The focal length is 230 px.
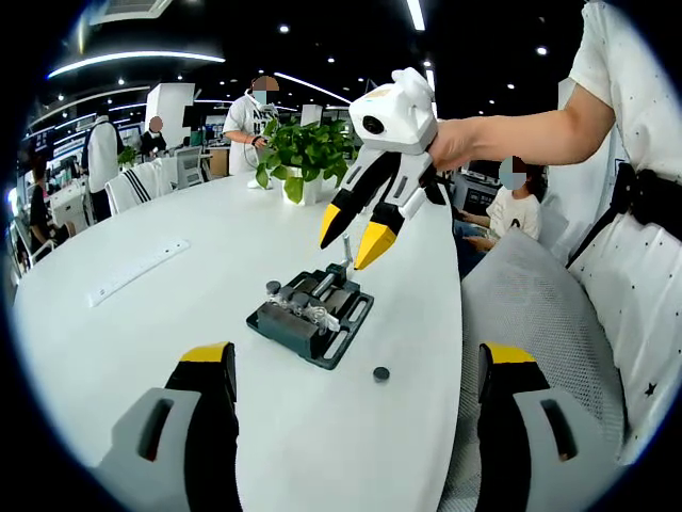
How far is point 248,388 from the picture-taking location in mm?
194

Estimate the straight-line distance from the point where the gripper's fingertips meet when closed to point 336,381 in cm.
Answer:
14.2

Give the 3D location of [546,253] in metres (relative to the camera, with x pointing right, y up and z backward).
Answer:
(0.304, -0.005, -0.258)

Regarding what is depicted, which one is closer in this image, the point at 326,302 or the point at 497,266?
the point at 326,302

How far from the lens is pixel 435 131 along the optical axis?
0.659 feet

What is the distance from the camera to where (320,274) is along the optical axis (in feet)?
1.20

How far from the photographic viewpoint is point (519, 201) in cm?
88.5

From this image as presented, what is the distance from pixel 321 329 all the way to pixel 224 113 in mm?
6822

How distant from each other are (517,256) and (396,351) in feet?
0.85

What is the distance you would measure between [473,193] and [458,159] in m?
2.68

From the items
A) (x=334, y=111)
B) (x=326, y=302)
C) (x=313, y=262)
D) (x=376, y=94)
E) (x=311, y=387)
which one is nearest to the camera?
(x=376, y=94)

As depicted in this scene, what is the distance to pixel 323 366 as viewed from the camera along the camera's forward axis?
236 millimetres

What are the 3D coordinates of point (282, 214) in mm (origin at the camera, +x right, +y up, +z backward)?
(-211, 107, -651)

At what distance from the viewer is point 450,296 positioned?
1.290ft

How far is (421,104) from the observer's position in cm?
16.9

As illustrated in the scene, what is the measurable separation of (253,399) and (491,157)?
395 mm

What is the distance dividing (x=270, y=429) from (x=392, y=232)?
232mm

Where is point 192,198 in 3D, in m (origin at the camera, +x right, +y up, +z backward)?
(-0.651, 0.208, -0.728)

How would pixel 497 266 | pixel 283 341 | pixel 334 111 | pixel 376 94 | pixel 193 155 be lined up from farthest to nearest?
pixel 334 111 → pixel 193 155 → pixel 497 266 → pixel 283 341 → pixel 376 94

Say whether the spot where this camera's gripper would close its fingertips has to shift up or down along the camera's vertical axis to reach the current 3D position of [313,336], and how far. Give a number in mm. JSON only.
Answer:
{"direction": "down", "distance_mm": 36}

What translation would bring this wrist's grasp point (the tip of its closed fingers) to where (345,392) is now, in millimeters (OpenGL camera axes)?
(-11, -97, -97)

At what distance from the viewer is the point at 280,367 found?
0.23 metres

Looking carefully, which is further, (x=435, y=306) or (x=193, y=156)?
(x=193, y=156)

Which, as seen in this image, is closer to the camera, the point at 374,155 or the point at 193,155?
the point at 374,155

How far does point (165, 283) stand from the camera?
1.000 feet

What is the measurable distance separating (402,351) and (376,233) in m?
0.17

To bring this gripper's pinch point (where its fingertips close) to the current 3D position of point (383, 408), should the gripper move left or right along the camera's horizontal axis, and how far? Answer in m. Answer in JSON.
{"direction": "right", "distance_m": 0.029}
